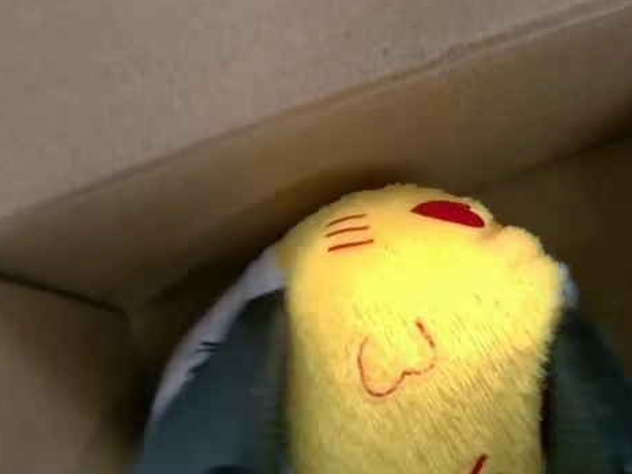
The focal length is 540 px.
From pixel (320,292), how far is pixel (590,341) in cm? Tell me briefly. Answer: Looks like 4.0 cm.
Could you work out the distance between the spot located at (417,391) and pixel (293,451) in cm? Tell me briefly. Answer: Around 2.5 cm.
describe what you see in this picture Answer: a fuzzy yellow plush item with red stitched markings is in front of the camera, with the brown cardboard walls of a box around it and some blurry dark and white shapes beside it.
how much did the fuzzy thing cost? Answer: can't tell from the photo
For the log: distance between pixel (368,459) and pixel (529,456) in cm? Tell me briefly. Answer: approx 2.2 cm
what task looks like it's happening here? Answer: it looks like a soft toy is being picked up from or placed into a box.
